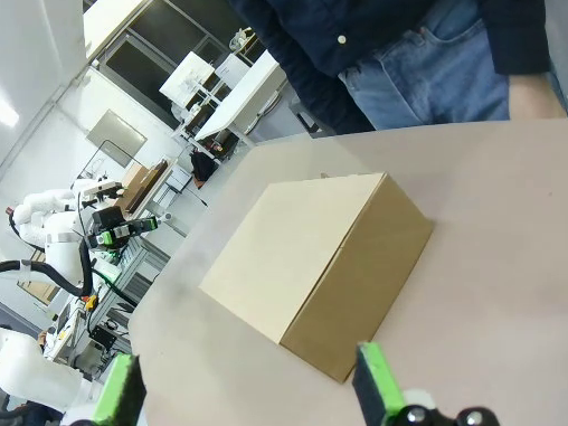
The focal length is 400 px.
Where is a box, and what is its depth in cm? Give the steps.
Pixel: (314, 266)
Endpoints: (268, 338), (371, 174)
Apparent size = √((371 − 268)² + (338 − 174)²) = 194 px
Real size ≈ 17.9 cm
Distance = focal length × real size ÷ apparent size = 400 × 17.9 ÷ 194 = 36.9 cm
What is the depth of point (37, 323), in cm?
560.5
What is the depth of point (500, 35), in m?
0.350
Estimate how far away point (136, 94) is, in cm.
560.8
